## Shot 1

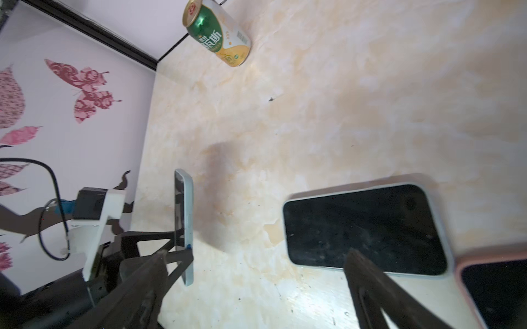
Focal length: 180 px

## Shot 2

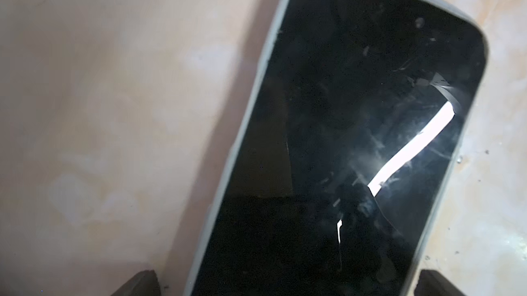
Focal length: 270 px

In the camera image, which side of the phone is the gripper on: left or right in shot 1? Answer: left
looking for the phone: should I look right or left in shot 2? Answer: right
